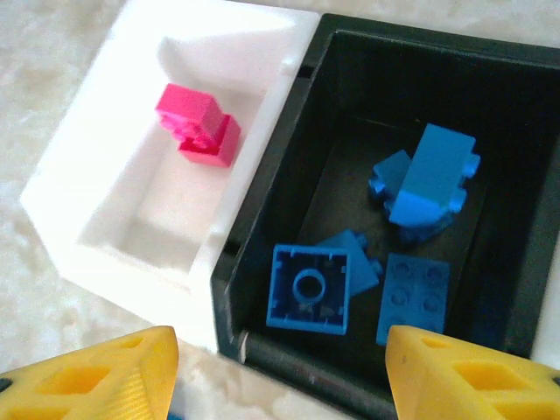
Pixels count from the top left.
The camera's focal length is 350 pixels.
Say the depth of the white tray at (115,219). No need to be exact. Tell me briefly.
Around 24 cm.

Depth estimate for the black tray at (516,106), please. No need to be exact. Answer in a sentence.
It's roughly 16 cm from the lens.

What's the distance to the spot at pixel (506,356) from the camera position? No need to be exact. Tell me briefly.
Roughly 7 cm.

What's the distance between the spot at pixel (129,92) and the white tray at (115,219)? No need to be exact. Tell me briefly.
approx 9 cm

Report the depth value at the spot at pixel (196,216). No need to be exact. Answer in a sentence.
It's 24 cm away.

How far from the camera would you say the spot at pixel (185,400) is? No need to be exact. Answer in a sentence.
Its depth is about 22 cm.

What's the distance to the spot at pixel (342,398) from the camera position? No need to be exact. Tell me briefly.
Maybe 16 cm.

